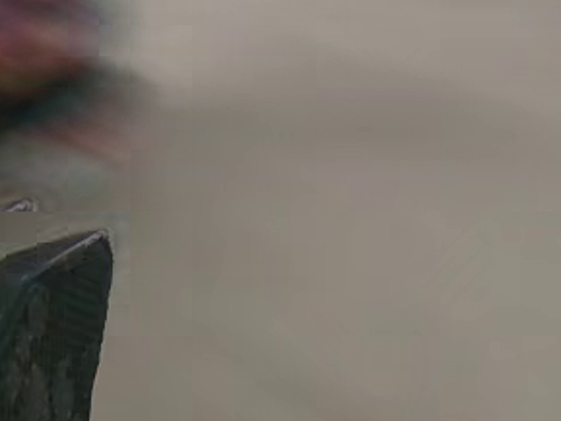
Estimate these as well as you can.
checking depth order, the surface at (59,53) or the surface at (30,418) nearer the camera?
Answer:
The surface at (30,418) is closer to the camera.
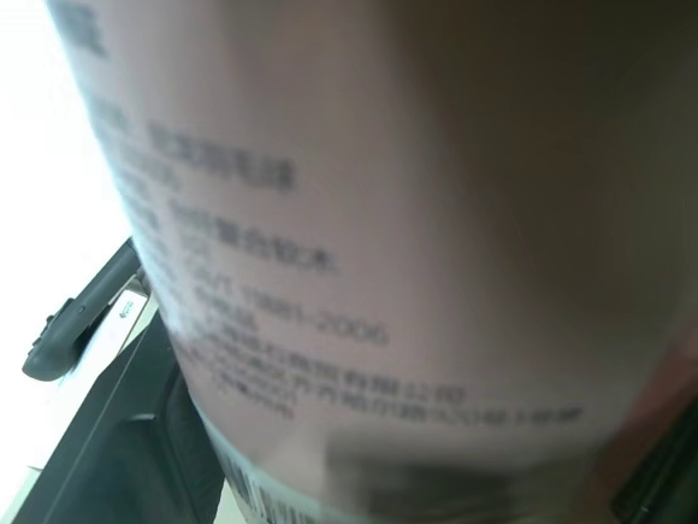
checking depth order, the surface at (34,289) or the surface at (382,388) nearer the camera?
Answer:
The surface at (382,388) is closer to the camera.
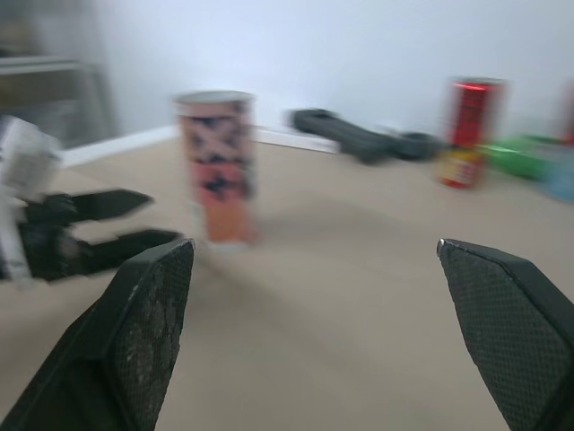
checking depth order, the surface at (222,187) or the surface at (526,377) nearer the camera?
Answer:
The surface at (526,377) is closer to the camera.
